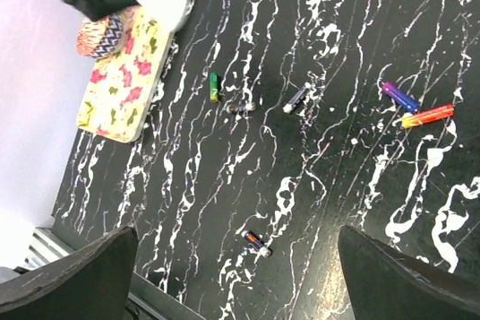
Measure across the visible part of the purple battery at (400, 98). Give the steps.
Real size ≈ 4.5 cm
Opposite edges: (382, 85), (418, 111)
Size in the image = √((418 − 382)² + (111 − 85)²) = 44 px
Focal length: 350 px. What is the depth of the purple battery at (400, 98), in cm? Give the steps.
Depth = focal length × real size ÷ size in the image = 350 × 4.5 ÷ 44 = 35.8 cm
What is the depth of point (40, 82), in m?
0.69
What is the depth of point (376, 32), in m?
0.38
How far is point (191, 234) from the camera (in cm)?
48.9
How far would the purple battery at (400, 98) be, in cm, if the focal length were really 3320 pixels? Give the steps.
Depth = focal length × real size ÷ size in the image = 3320 × 4.5 ÷ 44 = 339.5 cm
